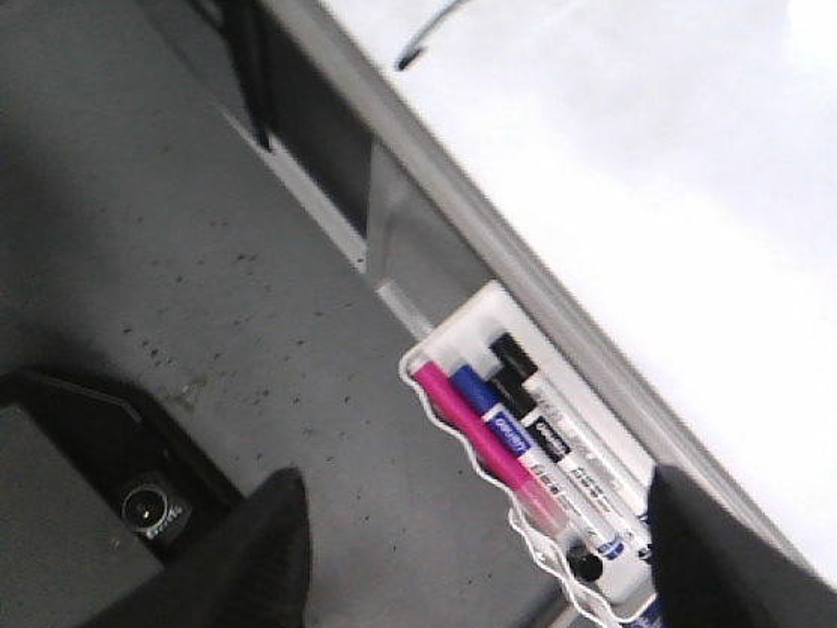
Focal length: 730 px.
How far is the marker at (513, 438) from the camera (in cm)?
42.0
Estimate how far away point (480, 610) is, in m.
1.04
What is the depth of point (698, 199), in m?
0.25
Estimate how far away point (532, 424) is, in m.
0.43
